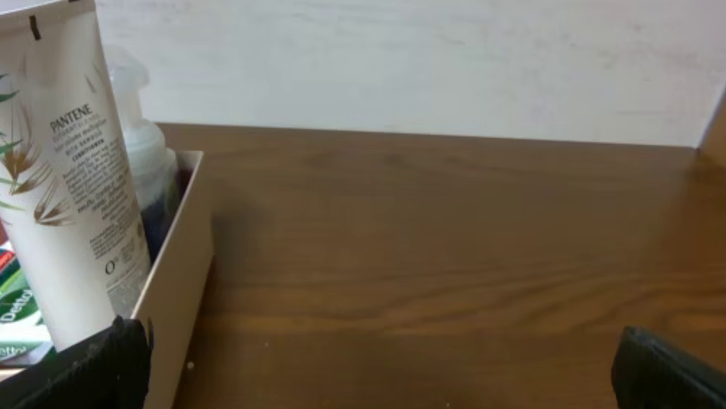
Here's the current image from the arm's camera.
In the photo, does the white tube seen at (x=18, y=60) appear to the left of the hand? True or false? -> true
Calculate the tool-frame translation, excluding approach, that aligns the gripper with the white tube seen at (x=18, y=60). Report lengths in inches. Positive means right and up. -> [-4.9, 1.8]
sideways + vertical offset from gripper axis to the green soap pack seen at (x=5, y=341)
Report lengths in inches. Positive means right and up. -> [-8.3, -4.5]
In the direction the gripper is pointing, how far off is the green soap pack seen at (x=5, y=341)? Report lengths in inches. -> 5.0
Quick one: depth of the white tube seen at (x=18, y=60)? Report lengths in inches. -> 6.3
